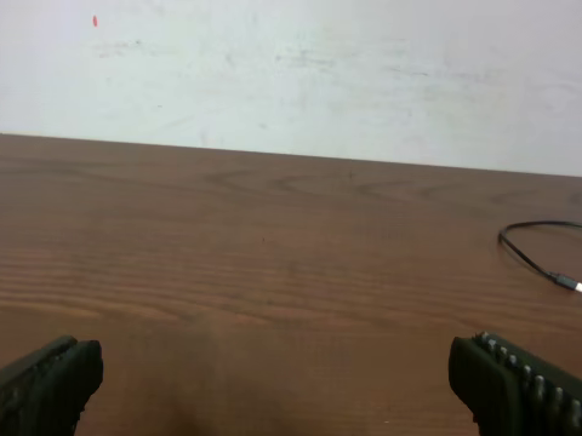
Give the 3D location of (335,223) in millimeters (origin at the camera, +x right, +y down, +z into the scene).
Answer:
(51, 6, 460)

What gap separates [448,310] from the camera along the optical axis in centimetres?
35.6

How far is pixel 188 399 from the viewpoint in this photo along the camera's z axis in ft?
0.838

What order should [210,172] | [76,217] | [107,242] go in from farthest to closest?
[210,172] → [76,217] → [107,242]

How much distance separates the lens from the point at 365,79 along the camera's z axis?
56.9 centimetres

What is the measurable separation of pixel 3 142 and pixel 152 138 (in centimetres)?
21.3

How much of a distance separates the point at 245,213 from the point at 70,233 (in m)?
0.184

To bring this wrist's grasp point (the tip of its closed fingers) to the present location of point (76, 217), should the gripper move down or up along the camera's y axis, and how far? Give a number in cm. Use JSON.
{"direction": "up", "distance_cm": 3.5}

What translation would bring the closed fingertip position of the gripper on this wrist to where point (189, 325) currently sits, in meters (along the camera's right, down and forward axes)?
(-0.076, 0.051, 0.213)

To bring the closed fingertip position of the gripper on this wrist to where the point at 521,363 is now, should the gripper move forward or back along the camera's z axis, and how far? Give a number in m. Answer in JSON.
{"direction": "back", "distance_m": 0.017}

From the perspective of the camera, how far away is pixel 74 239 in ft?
1.257

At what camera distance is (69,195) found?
1.478ft

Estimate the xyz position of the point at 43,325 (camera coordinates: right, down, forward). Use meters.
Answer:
(-0.189, 0.082, 0.290)

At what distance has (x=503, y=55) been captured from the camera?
1.863ft

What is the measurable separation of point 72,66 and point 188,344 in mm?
447

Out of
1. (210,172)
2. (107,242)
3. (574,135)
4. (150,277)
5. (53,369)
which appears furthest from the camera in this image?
(574,135)

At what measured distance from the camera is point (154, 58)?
0.532m

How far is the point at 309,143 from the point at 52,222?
369mm

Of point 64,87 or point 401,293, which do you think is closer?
point 401,293

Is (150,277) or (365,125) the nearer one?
(150,277)

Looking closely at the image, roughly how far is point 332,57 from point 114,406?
1.607ft

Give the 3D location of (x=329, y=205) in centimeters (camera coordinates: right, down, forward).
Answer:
(4.7, -1.6, 49.6)

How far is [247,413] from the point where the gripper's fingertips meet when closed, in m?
0.183

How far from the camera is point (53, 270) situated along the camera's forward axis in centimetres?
34.1

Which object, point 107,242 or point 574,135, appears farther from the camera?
point 574,135

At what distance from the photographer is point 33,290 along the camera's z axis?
319mm

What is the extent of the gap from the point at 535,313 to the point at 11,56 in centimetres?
69.3
